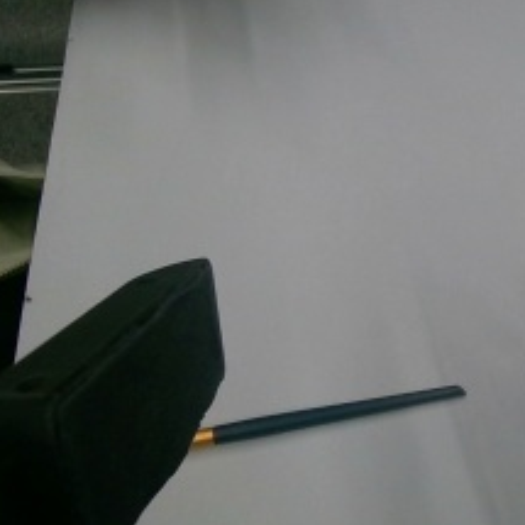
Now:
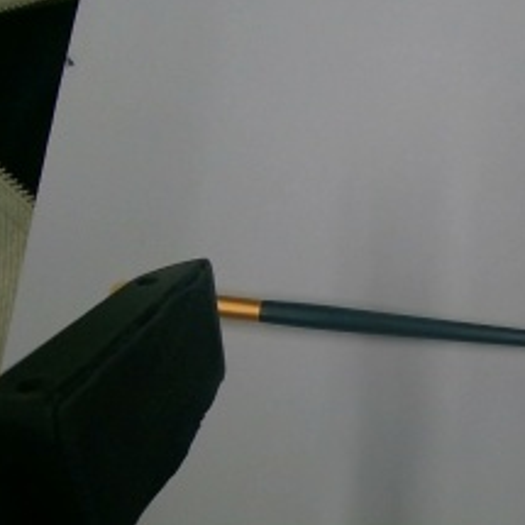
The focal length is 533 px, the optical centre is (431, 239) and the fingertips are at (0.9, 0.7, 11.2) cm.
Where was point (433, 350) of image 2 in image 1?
[355, 425]
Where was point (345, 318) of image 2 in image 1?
[280, 421]
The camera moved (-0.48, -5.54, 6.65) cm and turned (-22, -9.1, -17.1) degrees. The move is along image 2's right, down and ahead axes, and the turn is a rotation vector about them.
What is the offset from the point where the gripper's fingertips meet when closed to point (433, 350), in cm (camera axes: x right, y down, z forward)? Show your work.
Match in image 1: (355, 425)
Lens distortion: small
With the camera's turn undone = (355, 425) rotated by (22, 9.1, 17.1) degrees = (423, 199)
Parallax in y = 199 - 350 = -151 px
Pixels from centre = 199 - 239 = -40 px
Depth = (focal length * move down - pixels from centre * move ahead) / parallax = (533 * (-5.54) - (-40) * 6.65) / (-151) = (-2952.82 - (-266)) / (-151) = -2686.82 / (-151) = 17.8 cm
Right of the camera = (x - centre x) * depth / focal length = (433 - 431) * 17.8 / 533 = 0.1 cm
Down from the camera = (y - centre y) * depth / focal length = (350 - 239) * 17.8 / 533 = 3.7 cm
From the fingertips = (right, down, depth) - fingertips = (0.1, 3.7, 17.8) - (0.9, 0.7, 11.2) = (-0.8, 3.0, 6.6) cm
Between the fingers? no
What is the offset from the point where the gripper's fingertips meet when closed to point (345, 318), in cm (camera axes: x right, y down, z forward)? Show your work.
Match in image 1: (280, 421)
Lens distortion: small
With the camera's turn undone = (280, 421) rotated by (22, 9.1, 17.1) degrees = (358, 174)
Parallax in y = 174 - 318 = -144 px
Pixels from centre = 174 - 239 = -65 px
Depth = (focal length * move down - pixels from centre * move ahead) / parallax = (533 * (-5.54) - (-65) * 6.65) / (-144) = (-2952.82 - (-432.25)) / (-144) = -2520.57 / (-144) = 17.5 cm
Right of the camera = (x - centre x) * depth / focal length = (345 - 431) * 17.5 / 533 = -2.8 cm
Down from the camera = (y - centre y) * depth / focal length = (318 - 239) * 17.5 / 533 = 2.6 cm
From the fingertips = (right, down, depth) - fingertips = (-2.8, 2.6, 17.5) - (0.9, 0.7, 11.2) = (-3.7, 1.9, 6.3) cm
Between the fingers? no
